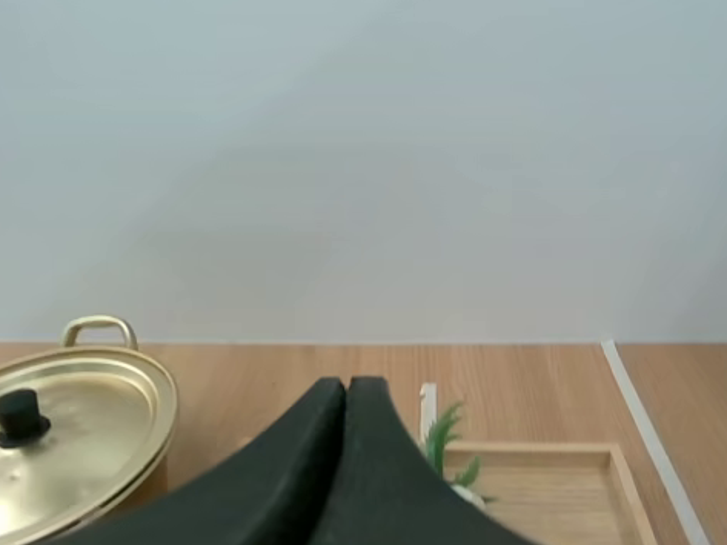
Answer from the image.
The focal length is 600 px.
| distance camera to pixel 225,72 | 0.46 m |
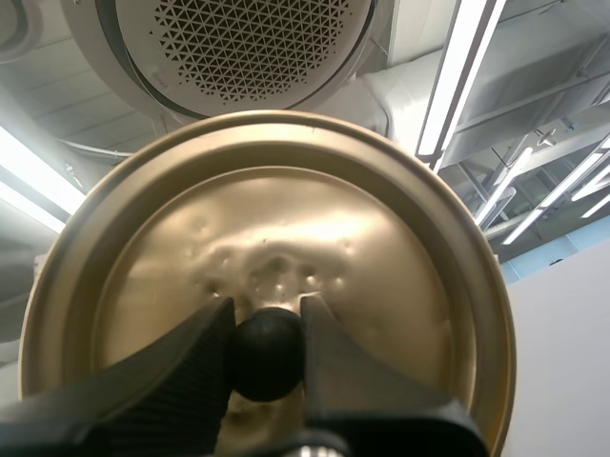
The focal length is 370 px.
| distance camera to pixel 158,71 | 1.14 m |
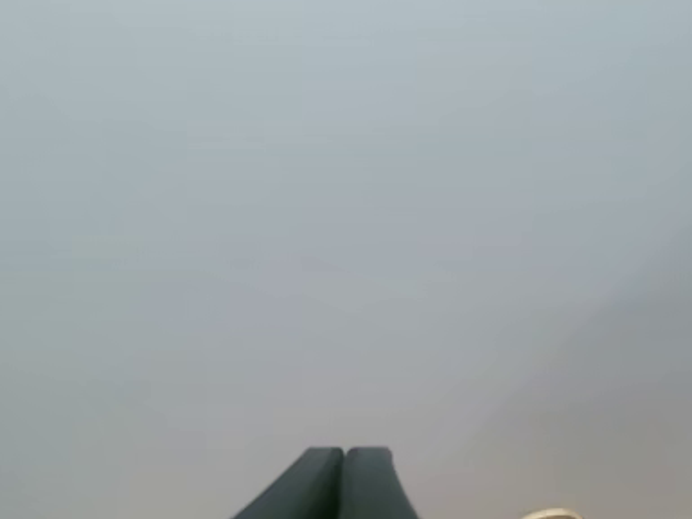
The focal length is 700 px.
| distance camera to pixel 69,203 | 0.49 m |
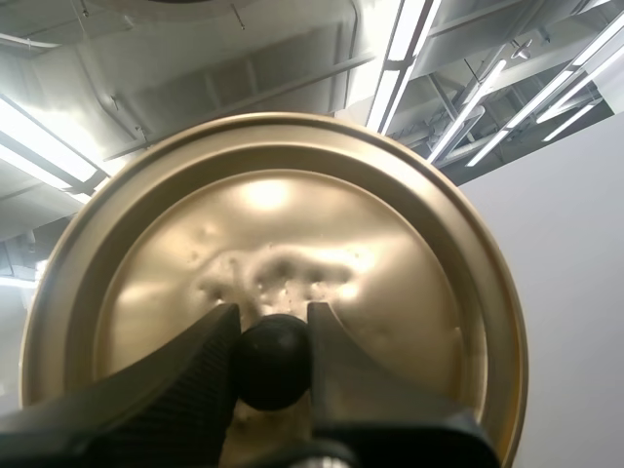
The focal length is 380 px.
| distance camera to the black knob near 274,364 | 0.11 m |
